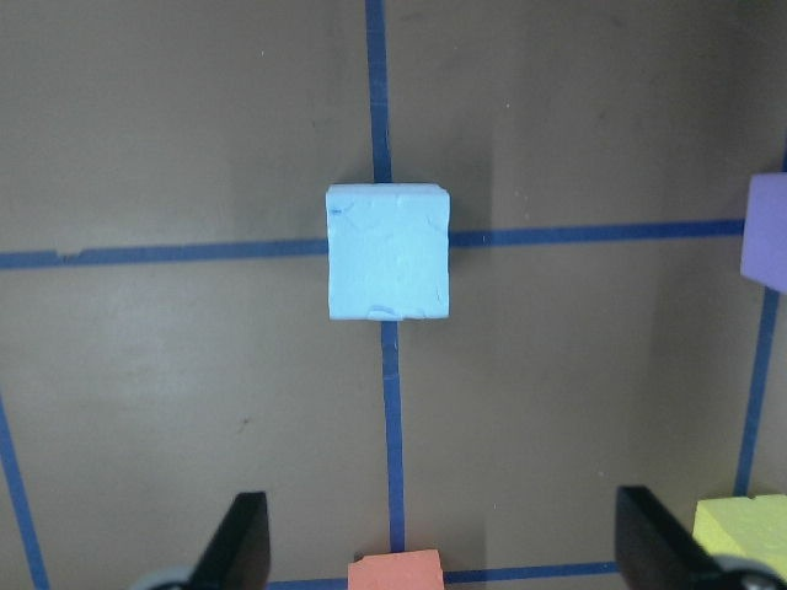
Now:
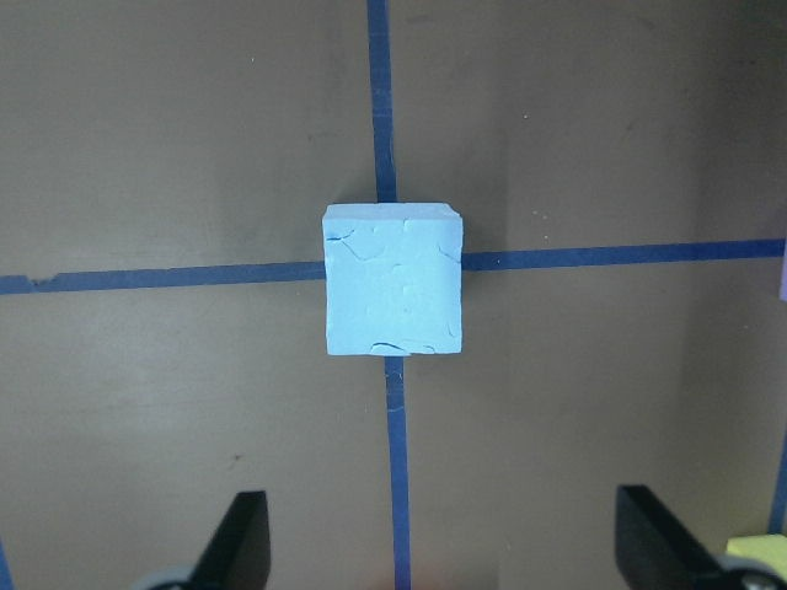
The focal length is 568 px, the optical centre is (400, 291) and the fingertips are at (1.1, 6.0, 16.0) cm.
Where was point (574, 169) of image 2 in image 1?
[552, 153]
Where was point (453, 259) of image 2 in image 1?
[441, 231]
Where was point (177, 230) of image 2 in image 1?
[194, 209]
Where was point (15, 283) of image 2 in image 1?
[45, 257]
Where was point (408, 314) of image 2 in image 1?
[401, 282]
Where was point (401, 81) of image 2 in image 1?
[396, 73]
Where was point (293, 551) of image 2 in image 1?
[296, 510]
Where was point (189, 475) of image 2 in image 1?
[202, 438]
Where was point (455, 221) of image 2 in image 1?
[443, 197]
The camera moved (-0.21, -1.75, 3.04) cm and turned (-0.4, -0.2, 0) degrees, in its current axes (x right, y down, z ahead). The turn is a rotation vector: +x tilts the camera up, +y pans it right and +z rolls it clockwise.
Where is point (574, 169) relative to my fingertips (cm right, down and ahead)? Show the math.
Same point in image 1: (552, 153)
Lens distortion: small
With the camera's turn undone = (552, 153) rotated by (0.4, 0.2, 0) degrees = (554, 149)
Disparity in x = 554 - 574 = -20 px
Pixels from centre = 554 - 400 = 154 px
Depth = (focal length · move right - pixels from centre · move ahead) / disparity = (568 · (-0.21) - 154 · 3.04) / (-20) = (-119.28 - 468.16) / (-20) = -587.44 / (-20) = 29.4 cm
Right of the camera = (x - centre x) · depth / focal length = (574 - 400) · 29.4 / 568 = 9.0 cm
Down from the camera = (y - centre y) · depth / focal length = (169 - 291) · 29.4 / 568 = -6.3 cm
From the fingertips = (right, down, depth) - fingertips = (9.0, -6.3, 29.4) - (1.1, 6.0, 16.0) = (7.9, -12.3, 13.4) cm
Between the fingers? no
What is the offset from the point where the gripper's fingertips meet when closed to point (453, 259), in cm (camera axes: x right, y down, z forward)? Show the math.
Same point in image 1: (441, 231)
Lens distortion: small
With the camera's turn undone = (441, 231) rotated by (0.4, 0.2, 0) degrees = (443, 227)
Disparity in y = 227 - 259 = -32 px
Pixels from centre = 227 - 291 = -64 px
Depth = (focal length · move down - pixels from centre · move ahead) / disparity = (568 · (-1.75) - (-64) · 3.04) / (-32) = (-994 - (-194.56)) / (-32) = -799.44 / (-32) = 25.0 cm
Right of the camera = (x - centre x) · depth / focal length = (453 - 400) · 25.0 / 568 = 2.3 cm
Down from the camera = (y - centre y) · depth / focal length = (259 - 291) · 25.0 / 568 = -1.4 cm
From the fingertips = (right, down, depth) - fingertips = (2.3, -1.4, 25.0) - (1.1, 6.0, 16.0) = (1.2, -7.4, 9.0) cm
Between the fingers? no
